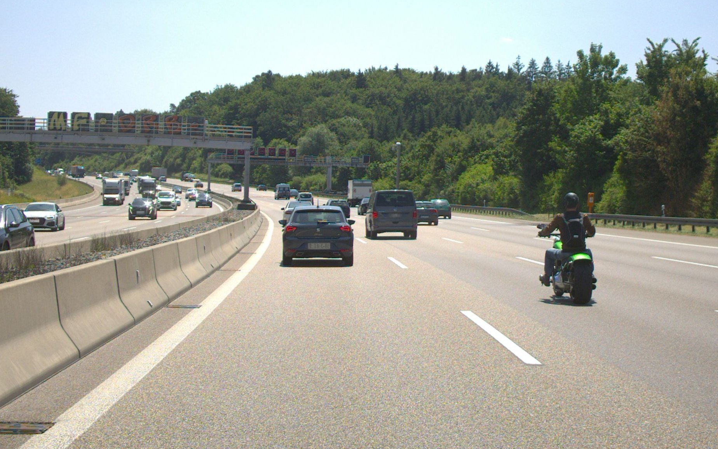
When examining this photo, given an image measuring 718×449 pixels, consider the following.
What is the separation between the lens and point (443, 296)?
20988 millimetres

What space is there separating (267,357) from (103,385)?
2.32m

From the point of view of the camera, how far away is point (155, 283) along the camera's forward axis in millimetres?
18523

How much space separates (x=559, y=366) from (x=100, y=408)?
4506mm

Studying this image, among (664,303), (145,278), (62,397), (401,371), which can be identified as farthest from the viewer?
(664,303)

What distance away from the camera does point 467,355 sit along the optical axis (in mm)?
13093

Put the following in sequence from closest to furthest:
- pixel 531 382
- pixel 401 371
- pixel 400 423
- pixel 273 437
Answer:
pixel 273 437
pixel 400 423
pixel 531 382
pixel 401 371

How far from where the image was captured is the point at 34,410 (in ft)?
31.6

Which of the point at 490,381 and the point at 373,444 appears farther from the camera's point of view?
the point at 490,381

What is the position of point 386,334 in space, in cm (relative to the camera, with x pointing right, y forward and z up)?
(30, 1504, -124)

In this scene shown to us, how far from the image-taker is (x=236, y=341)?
1437 centimetres

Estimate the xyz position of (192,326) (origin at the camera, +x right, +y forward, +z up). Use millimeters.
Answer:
(-1987, 15869, -1211)

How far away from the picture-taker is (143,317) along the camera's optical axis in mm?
16140

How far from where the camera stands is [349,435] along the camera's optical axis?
28.2ft

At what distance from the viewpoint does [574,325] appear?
16138mm

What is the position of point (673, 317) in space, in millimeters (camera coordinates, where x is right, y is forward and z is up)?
(4086, 17293, -1204)

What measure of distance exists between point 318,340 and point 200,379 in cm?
331

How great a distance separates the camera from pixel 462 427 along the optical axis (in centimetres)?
906

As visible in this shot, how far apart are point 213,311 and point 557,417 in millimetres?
9271

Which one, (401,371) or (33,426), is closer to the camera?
(33,426)

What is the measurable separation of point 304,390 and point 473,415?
1683mm

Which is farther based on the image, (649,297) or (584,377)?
(649,297)

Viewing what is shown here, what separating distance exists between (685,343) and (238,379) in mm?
5324
